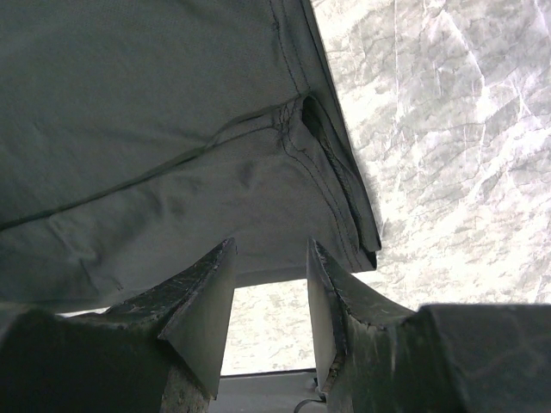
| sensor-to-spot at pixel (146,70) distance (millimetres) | 215 |
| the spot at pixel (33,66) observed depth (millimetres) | 228 |
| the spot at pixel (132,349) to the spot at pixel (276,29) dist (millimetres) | 184 |
